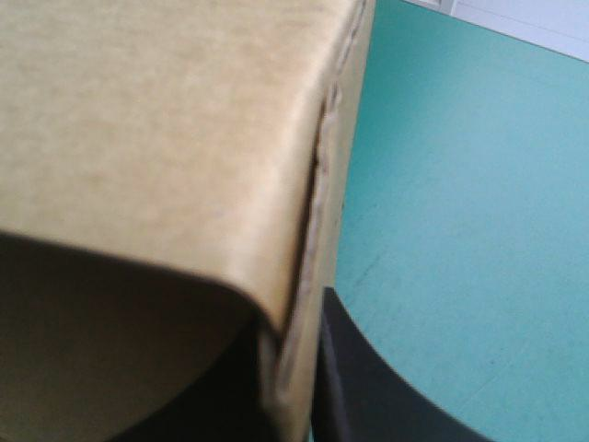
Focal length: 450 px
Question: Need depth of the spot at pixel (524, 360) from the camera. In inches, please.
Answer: The depth is 9 in.

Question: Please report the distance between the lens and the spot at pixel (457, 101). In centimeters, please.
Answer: The depth is 37 cm.

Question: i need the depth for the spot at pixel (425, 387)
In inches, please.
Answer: I'd say 9 in.

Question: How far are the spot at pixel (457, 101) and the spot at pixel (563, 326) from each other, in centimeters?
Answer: I get 19 cm.

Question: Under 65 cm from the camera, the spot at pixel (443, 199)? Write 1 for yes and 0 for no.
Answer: 1

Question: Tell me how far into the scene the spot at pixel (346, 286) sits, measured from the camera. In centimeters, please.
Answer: Around 26 cm.

